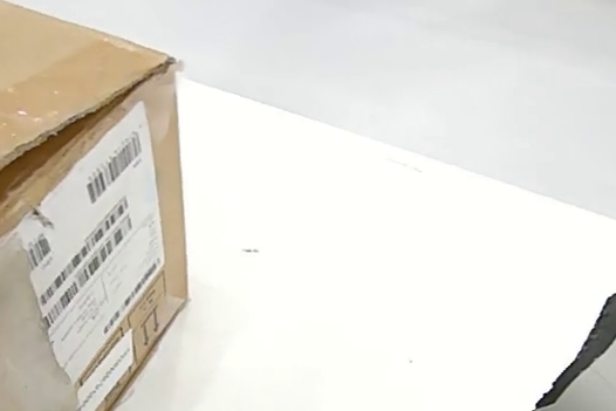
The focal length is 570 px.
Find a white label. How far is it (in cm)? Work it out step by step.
Pixel: (110, 371)
Edges: (79, 408), (133, 346)
Span in pixels = sqrt((133 - 79)^2 + (408 - 346)^2) = 82 px
Actual span: about 3.8 cm
Distance from the camera = focal length * actual span / span in pixels = 570 * 3.8 / 82 = 26.4 cm
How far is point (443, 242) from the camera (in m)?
0.383
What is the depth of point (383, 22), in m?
1.849
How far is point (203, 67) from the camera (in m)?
1.644
